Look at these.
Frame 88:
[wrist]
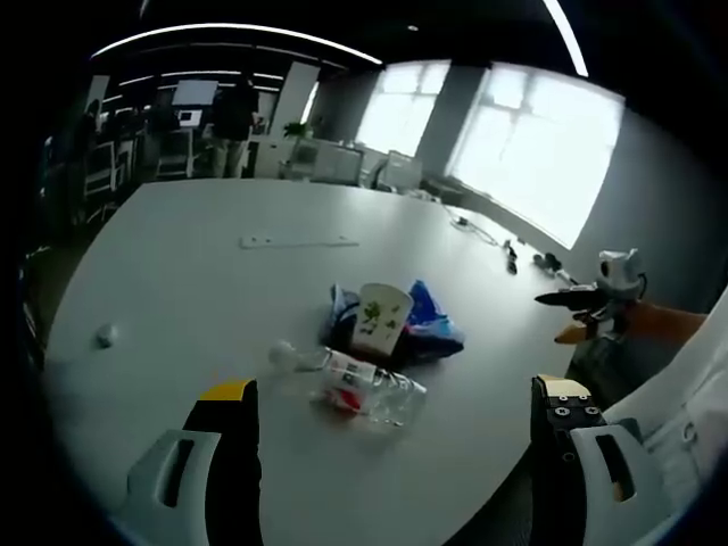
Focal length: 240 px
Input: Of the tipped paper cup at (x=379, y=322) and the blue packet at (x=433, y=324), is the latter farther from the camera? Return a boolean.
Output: true
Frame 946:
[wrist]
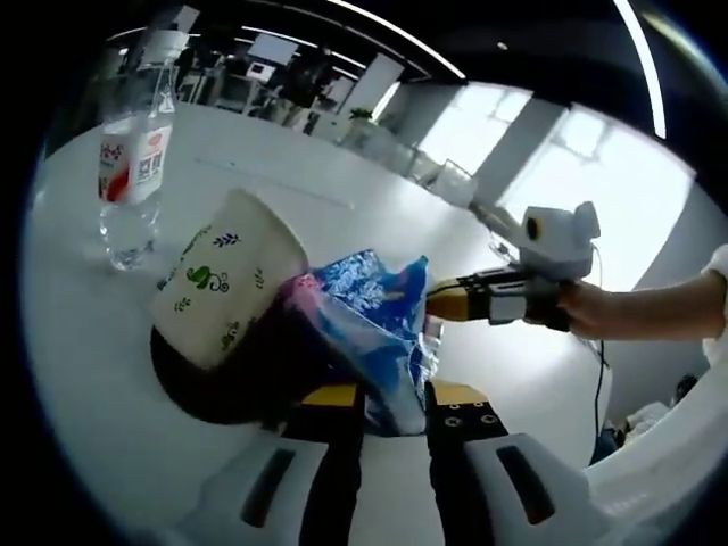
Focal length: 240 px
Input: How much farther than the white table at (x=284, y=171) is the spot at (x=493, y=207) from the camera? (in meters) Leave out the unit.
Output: 2.083
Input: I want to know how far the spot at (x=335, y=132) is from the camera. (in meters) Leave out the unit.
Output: 2.427
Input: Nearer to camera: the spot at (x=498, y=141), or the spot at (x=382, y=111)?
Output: spot at (x=498, y=141)
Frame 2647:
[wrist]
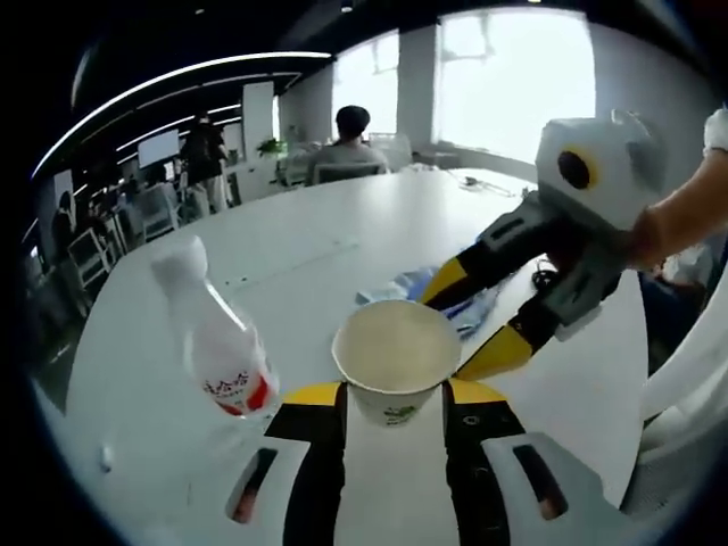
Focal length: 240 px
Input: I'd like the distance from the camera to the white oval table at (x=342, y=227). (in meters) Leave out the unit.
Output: 0.545
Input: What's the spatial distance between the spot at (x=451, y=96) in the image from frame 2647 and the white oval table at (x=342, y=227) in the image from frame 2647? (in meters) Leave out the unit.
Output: 2.551
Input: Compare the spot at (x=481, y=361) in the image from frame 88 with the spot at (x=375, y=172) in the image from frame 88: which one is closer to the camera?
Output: spot at (x=481, y=361) in the image from frame 88
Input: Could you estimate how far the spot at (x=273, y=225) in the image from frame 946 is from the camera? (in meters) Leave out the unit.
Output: 0.104
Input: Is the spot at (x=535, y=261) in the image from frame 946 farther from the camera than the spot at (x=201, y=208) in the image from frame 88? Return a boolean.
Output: false
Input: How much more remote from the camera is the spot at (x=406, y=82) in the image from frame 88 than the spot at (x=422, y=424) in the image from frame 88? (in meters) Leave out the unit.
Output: 2.729
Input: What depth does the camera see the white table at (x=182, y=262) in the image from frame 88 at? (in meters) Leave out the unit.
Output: 0.326
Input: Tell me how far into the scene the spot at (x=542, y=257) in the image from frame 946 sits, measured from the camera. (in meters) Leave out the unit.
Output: 0.193
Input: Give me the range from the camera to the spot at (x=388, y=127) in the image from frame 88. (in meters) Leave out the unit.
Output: 3.442
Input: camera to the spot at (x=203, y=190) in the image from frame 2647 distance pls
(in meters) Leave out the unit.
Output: 1.819
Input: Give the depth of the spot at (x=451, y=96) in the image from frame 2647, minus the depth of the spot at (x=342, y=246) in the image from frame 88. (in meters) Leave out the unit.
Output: 1.445
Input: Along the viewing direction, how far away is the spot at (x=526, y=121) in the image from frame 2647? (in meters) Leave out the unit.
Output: 1.599
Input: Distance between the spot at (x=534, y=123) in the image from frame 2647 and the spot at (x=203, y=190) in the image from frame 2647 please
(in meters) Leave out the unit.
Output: 3.286
